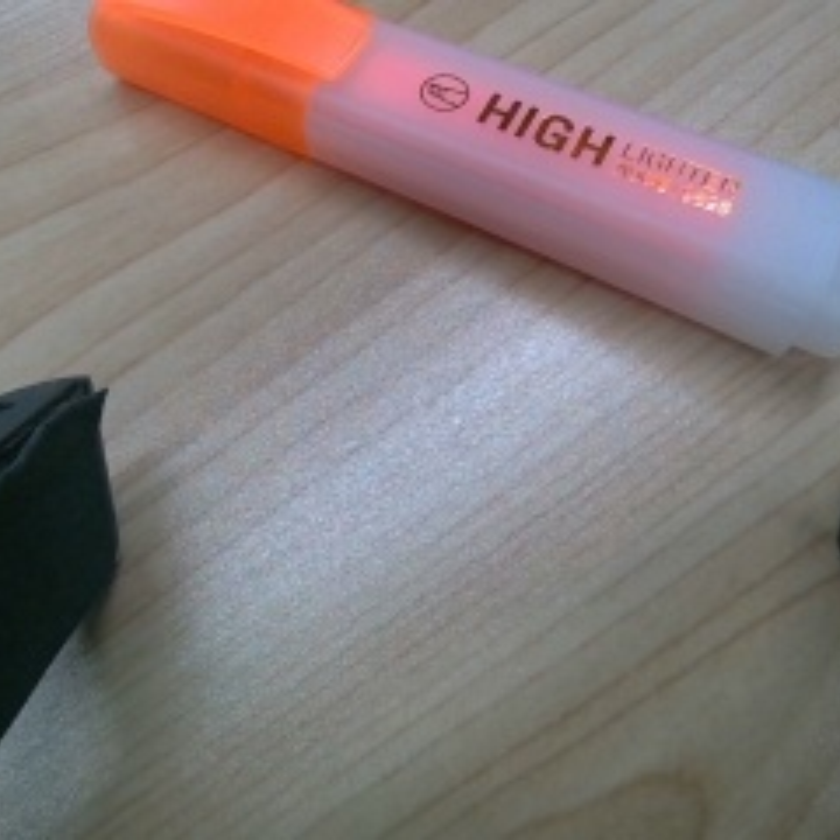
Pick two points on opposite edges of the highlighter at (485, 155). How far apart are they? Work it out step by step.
Physical size ≈ 2.3 cm
Edges: (463, 218), (517, 70)
Apparent size = √((517 - 463)² + (218 - 70)²) = 158 px
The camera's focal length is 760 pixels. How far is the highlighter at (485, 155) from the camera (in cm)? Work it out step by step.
Distance from the camera = focal length · physical size / apparent size = 760 · 2.3 / 158 = 11.1 cm
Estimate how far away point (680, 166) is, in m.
0.101
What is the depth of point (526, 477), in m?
0.099
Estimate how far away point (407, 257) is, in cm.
11.2
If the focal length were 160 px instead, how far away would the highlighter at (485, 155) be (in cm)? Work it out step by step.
Distance from the camera = focal length · physical size / apparent size = 160 · 2.3 / 158 = 2.3 cm
